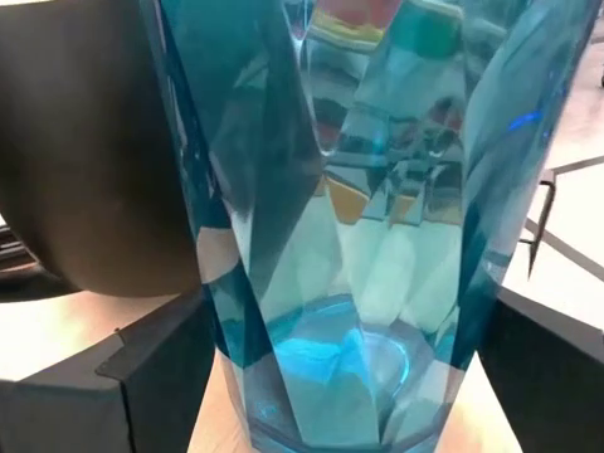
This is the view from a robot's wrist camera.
Measured sideways from the fingers, the position of the dark-sided mug at pixel 64,139 is 0.077 m left.
Along the tool axis, the dark-sided mug at pixel 64,139 sits beyond the tool tip by 0.018 m.
The gripper, to aim squarely at the dark-sided mug at pixel 64,139, must move in the image up.
